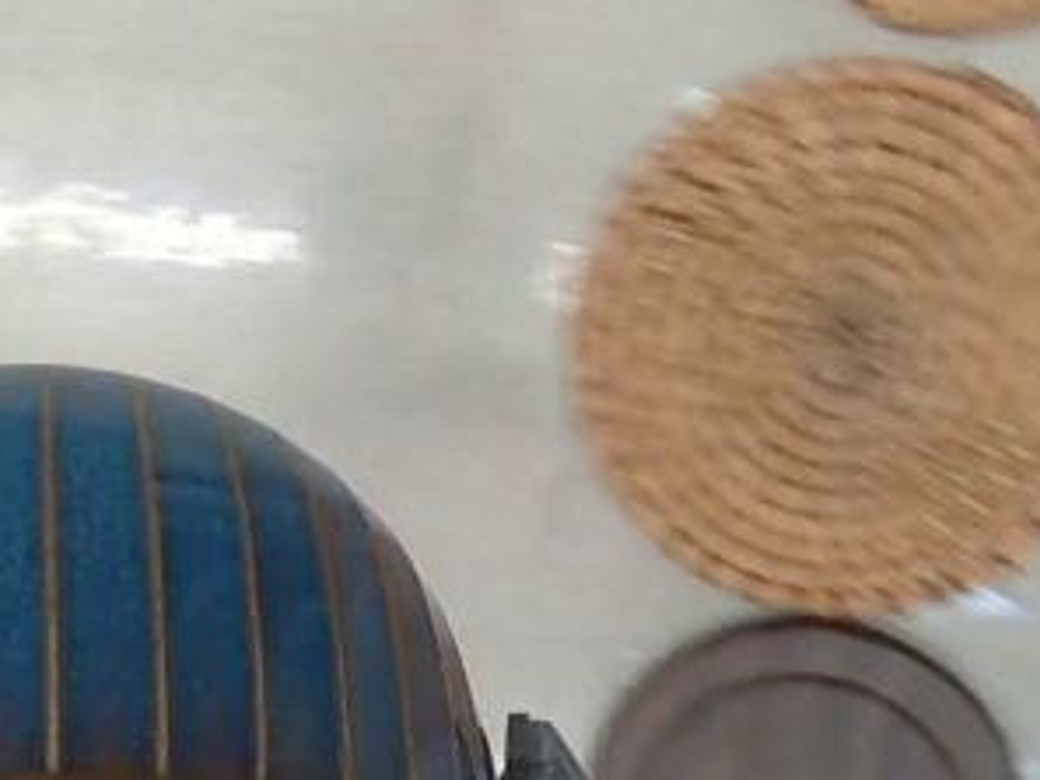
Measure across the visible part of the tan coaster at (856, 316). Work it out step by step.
Real size: about 10.6 cm
Edges: (854, 61), (854, 613)
Apparent size = 613 - 61 = 552 px
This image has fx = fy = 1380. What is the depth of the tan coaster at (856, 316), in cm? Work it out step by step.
Depth = focal length * real size / apparent size = 1380 * 10.6 / 552 = 26.5 cm
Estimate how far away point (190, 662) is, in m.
0.093
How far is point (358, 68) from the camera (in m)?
0.281
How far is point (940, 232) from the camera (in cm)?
26.0
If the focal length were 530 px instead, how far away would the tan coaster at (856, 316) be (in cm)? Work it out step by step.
Depth = focal length * real size / apparent size = 530 * 10.6 / 552 = 10.2 cm
